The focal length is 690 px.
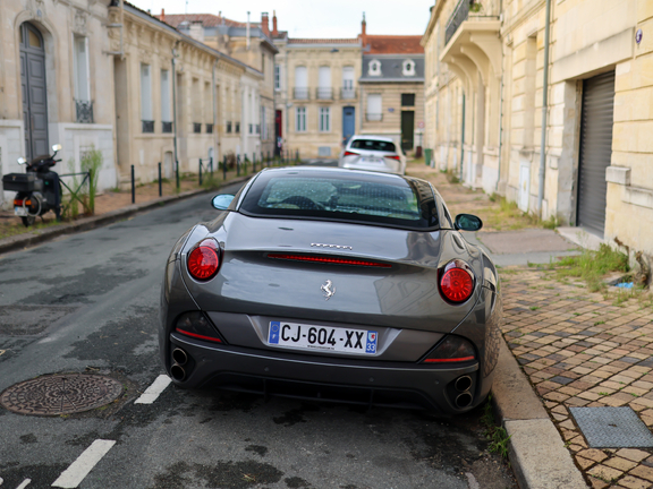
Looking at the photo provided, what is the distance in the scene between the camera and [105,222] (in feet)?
46.4

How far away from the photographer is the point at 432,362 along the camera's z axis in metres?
3.51

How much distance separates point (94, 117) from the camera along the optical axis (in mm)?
19987

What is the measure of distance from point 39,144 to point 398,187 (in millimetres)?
14914

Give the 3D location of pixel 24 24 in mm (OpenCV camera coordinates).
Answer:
(-7289, -5320, 16515)

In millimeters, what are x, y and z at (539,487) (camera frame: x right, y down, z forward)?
(971, 1110, 3141)

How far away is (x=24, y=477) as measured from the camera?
319cm

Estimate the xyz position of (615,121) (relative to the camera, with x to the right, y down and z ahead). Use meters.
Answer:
(3.71, -1.58, 8.85)

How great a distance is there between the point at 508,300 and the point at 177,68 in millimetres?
24815

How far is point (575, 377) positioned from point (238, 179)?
25706 mm

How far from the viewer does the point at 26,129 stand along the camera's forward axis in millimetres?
16655

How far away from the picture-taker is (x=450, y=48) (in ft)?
70.2

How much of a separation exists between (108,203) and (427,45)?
33.4 meters

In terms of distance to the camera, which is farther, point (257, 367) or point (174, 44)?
point (174, 44)

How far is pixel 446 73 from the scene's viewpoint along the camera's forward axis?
3335 centimetres

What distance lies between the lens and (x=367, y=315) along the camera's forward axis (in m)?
3.44

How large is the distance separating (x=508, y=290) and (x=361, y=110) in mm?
59516

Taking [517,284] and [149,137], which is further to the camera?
[149,137]

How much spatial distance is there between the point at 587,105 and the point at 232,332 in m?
9.33

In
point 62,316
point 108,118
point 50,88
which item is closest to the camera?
point 62,316

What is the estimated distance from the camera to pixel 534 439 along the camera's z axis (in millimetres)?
3595

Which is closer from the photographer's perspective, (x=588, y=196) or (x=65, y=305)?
(x=65, y=305)

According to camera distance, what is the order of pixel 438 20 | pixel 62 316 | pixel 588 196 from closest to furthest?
pixel 62 316 → pixel 588 196 → pixel 438 20
